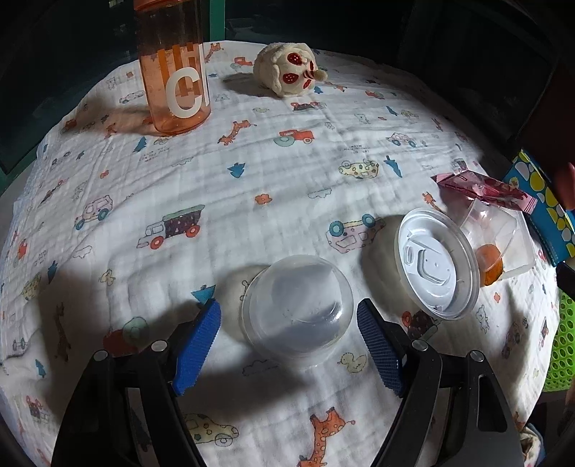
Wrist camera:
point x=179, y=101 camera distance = 17.3 centimetres.
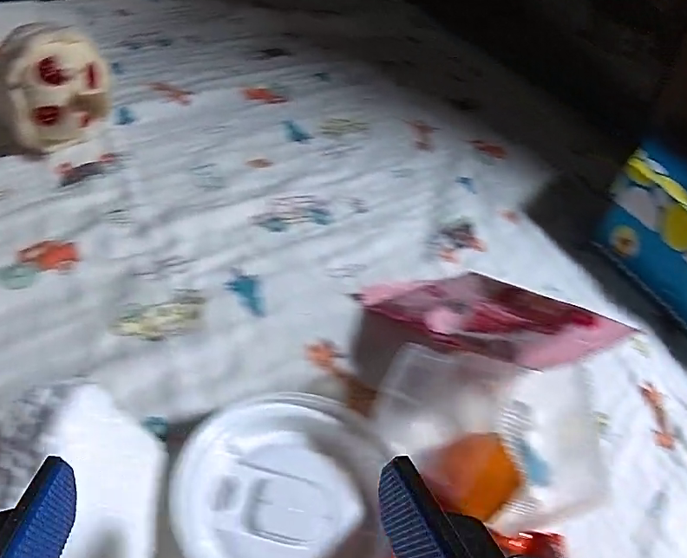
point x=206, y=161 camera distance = 34.9 centimetres.
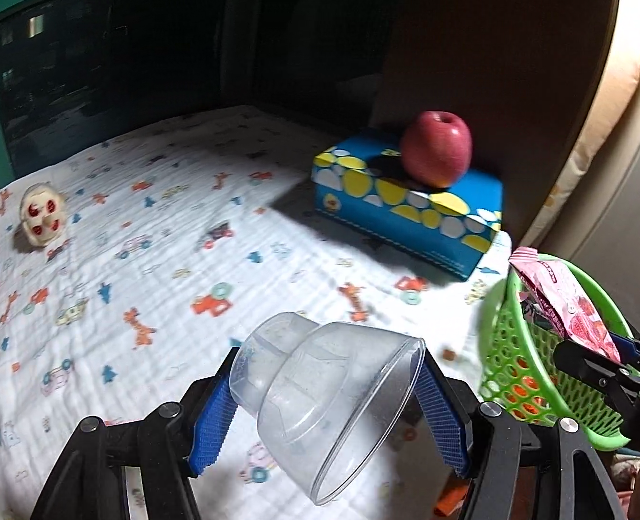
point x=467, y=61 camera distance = 30.3 centimetres.
